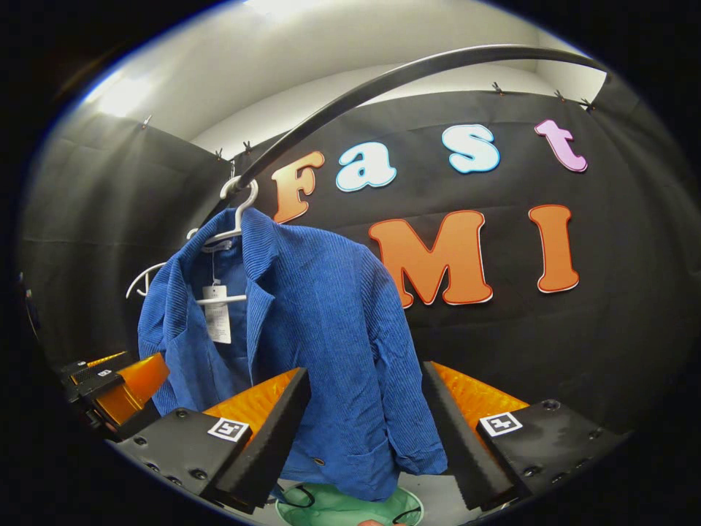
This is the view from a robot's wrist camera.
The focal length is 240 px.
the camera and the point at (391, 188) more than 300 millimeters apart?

Yes

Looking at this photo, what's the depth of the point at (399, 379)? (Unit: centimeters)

Estimated at 25.7 centimeters.

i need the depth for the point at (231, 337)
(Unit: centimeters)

About 31.7 centimeters from the camera.

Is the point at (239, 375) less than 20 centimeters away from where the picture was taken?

No

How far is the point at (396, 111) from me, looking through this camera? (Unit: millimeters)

It's 754 millimeters away.

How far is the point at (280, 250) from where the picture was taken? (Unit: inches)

Maybe 11.4 inches.

